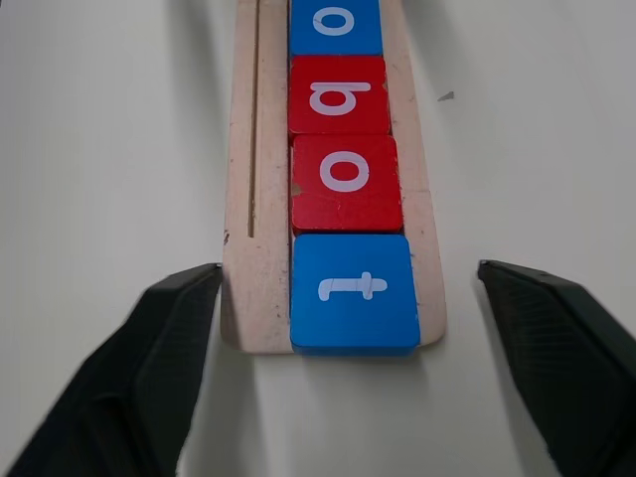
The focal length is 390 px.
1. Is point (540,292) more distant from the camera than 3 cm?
Yes
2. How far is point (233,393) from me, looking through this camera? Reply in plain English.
Somewhere near 10.5 cm.
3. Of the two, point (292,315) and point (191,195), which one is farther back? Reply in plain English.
The more distant is point (191,195).
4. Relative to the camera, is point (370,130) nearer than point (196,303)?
No
